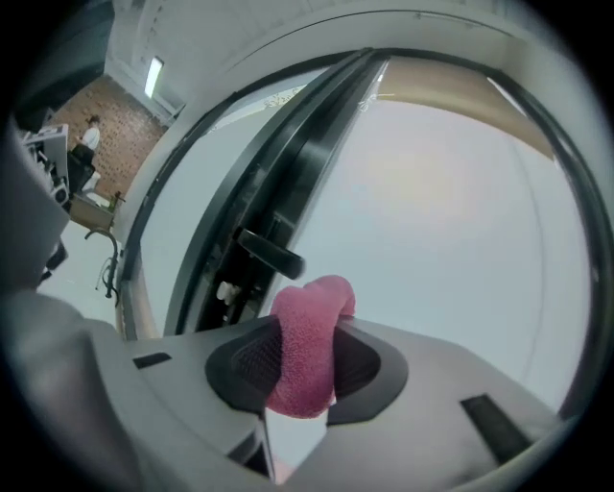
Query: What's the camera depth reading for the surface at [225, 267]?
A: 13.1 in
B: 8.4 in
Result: B
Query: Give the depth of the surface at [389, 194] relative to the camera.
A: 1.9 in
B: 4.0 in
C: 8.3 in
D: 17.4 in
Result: C
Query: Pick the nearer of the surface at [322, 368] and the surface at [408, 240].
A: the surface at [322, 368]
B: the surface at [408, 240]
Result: A
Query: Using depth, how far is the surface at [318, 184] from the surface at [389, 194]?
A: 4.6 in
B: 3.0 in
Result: A
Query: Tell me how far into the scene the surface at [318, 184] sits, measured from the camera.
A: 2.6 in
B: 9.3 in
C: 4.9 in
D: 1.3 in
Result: B
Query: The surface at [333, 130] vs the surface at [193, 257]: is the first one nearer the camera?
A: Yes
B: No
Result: B
